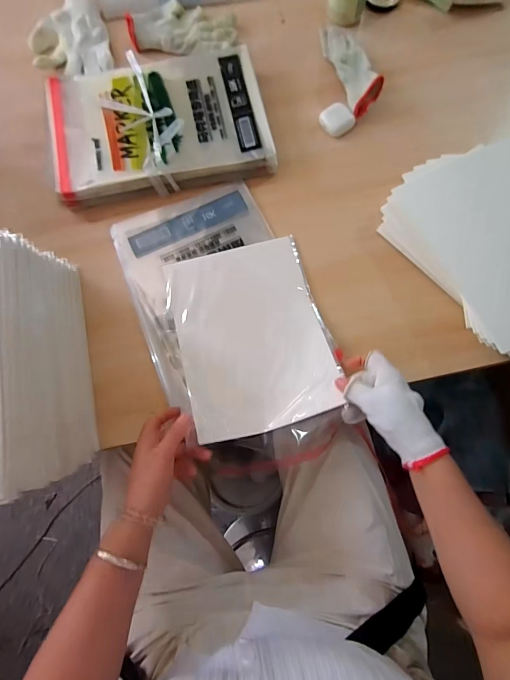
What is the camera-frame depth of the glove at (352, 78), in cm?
60.6
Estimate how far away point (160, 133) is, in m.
0.558
